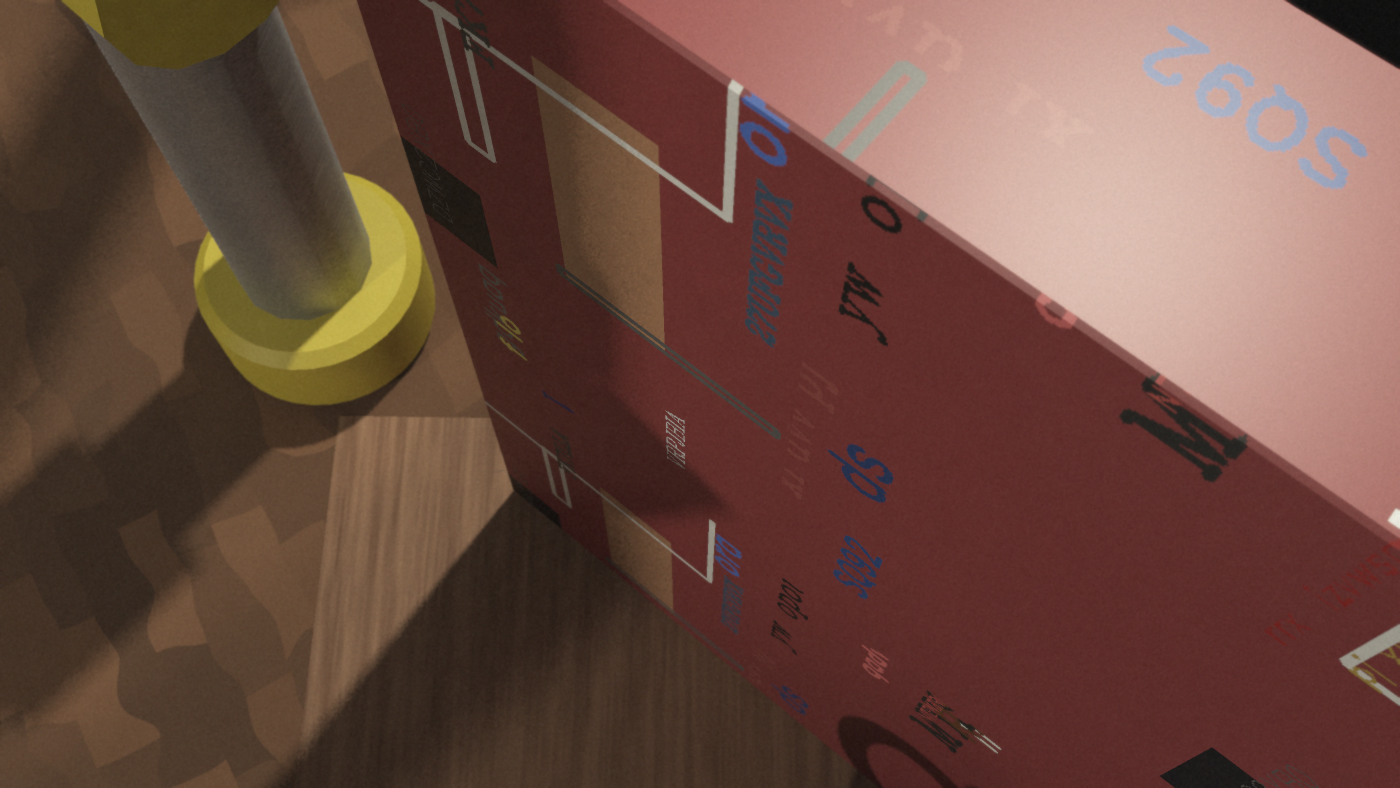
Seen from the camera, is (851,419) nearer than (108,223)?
Yes

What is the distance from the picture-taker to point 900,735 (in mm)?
363

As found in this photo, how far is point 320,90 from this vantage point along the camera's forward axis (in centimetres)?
52.0

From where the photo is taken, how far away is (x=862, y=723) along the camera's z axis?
1.247 feet

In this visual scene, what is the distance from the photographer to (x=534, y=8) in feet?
0.658

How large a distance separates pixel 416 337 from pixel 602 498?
112mm

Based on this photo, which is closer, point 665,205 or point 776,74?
point 776,74

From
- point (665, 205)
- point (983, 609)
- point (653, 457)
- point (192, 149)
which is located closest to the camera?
point (665, 205)

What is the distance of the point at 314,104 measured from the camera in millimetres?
388

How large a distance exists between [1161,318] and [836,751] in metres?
0.282

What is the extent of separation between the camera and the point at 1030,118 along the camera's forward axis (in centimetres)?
17.9

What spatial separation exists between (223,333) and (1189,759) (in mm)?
311

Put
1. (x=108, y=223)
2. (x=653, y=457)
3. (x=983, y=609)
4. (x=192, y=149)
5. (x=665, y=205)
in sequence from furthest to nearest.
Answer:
(x=108, y=223)
(x=192, y=149)
(x=653, y=457)
(x=983, y=609)
(x=665, y=205)

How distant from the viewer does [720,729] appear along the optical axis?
432 millimetres

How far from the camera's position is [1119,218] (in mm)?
173

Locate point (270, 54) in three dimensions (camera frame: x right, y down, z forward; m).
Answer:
(-0.101, -0.080, 0.348)

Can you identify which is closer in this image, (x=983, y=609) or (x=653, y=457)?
(x=983, y=609)

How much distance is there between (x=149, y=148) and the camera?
1.672 ft

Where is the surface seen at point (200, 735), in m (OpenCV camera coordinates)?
(-0.146, 0.099, 0.430)

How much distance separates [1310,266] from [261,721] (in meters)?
0.346

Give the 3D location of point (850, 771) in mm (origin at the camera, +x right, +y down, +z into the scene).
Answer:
(44, 109, 427)

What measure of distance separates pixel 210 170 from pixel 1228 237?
27.1 cm

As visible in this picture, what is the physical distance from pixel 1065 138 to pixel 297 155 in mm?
251
